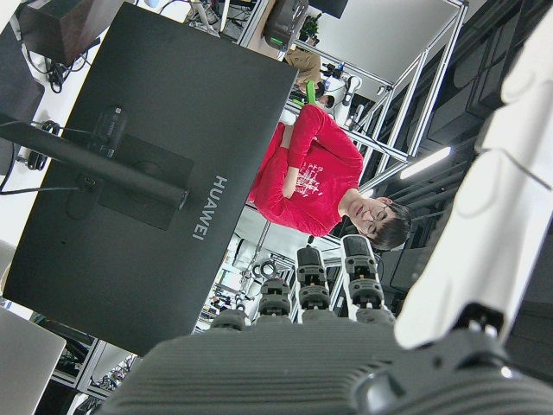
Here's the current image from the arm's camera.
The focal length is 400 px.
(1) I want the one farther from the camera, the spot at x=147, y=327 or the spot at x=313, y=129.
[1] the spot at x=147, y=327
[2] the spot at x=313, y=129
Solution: [2] the spot at x=313, y=129
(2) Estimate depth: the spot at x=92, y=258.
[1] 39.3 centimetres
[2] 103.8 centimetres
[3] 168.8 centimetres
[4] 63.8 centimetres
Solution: [4] 63.8 centimetres
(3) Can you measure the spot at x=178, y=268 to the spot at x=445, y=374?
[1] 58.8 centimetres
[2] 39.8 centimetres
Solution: [1] 58.8 centimetres
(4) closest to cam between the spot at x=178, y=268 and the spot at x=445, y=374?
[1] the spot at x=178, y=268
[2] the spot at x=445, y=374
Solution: [2] the spot at x=445, y=374
